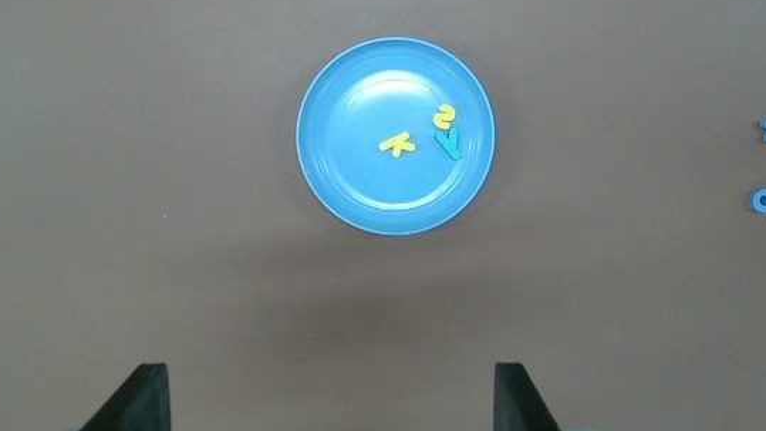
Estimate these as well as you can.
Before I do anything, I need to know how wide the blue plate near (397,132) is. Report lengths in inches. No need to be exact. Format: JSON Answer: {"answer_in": 8}
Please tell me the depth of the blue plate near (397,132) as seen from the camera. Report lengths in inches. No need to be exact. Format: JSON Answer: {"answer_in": 22}
